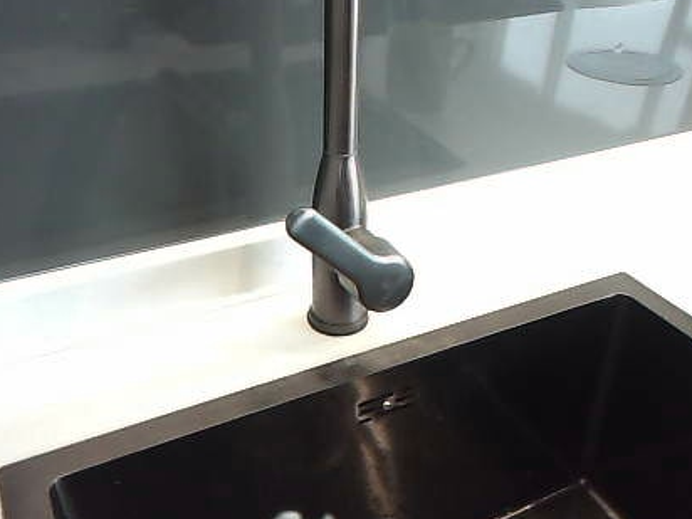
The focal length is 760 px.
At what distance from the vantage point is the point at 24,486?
0.45 m

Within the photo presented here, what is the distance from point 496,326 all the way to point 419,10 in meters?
0.25

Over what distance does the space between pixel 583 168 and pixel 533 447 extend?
271mm

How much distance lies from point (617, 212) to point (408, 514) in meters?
0.36

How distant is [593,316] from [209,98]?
34.6cm

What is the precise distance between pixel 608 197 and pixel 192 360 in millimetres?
456

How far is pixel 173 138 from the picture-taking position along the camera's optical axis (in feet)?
1.81

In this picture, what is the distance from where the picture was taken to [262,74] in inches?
21.98

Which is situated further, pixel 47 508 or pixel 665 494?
pixel 665 494

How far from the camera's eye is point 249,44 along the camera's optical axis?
0.54 metres

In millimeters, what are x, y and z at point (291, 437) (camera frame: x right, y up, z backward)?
(-37, -120, -520)

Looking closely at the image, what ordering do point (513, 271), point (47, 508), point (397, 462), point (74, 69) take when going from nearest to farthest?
point (47, 508) → point (74, 69) → point (397, 462) → point (513, 271)

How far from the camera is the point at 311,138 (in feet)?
1.98

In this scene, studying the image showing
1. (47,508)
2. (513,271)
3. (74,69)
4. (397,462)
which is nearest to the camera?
(47,508)

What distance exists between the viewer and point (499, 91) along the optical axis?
0.67 metres

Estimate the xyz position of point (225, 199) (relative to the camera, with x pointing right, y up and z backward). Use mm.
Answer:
(-93, 47, -596)

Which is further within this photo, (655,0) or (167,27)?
(655,0)

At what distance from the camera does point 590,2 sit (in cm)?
66.9

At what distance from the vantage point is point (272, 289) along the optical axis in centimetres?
62.1

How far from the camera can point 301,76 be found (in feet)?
1.88

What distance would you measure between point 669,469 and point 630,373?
0.08 metres

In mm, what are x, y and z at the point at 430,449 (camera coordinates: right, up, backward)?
(66, -148, -596)

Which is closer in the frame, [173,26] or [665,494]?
[173,26]
